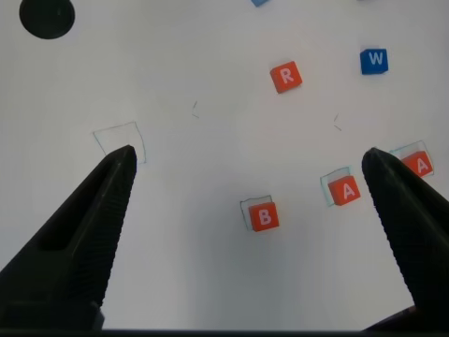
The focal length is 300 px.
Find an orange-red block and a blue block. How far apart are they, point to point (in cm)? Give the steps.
Orange-red block: pixel (263, 212), depth ~ 35.8 cm
Blue block: pixel (373, 56), depth ~ 39.1 cm
Difference across the image ~ 24.7 cm
Depth difference = 39.1 - 35.8 = 3.3 cm
Total distance = sqrt(difference across the image**2 + depth difference**2) = sqrt(24.7**2 + 3.3**2) = 24.9 cm
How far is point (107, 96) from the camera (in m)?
0.348
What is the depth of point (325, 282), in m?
0.381
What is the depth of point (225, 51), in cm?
37.5
